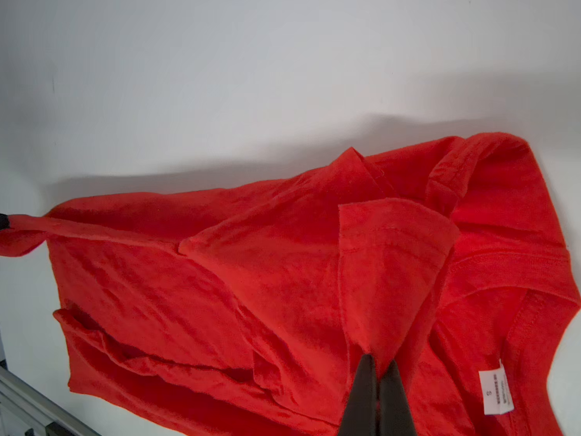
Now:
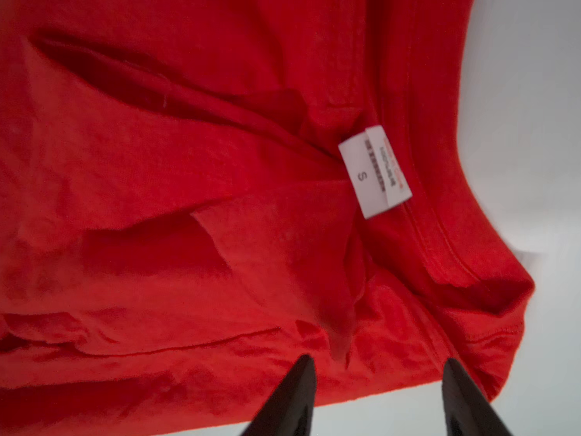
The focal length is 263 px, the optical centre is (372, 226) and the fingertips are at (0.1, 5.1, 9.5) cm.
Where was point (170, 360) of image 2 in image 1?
[318, 427]
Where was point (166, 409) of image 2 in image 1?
out of view
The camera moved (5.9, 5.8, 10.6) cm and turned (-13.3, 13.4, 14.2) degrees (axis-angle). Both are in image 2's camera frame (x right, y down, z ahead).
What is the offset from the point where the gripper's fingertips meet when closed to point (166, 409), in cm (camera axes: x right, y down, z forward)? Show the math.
In image 1: out of view, so can't triangulate
Depth ≈ 16.3 cm
Right of the camera ≈ -12.8 cm
Down from the camera ≈ 10.7 cm
Offset = (right, down, depth) - fingertips = (-12.8, 10.7, 16.3) - (0.1, 5.1, 9.5) = (-12.9, 5.6, 6.8) cm
Between the fingers? no
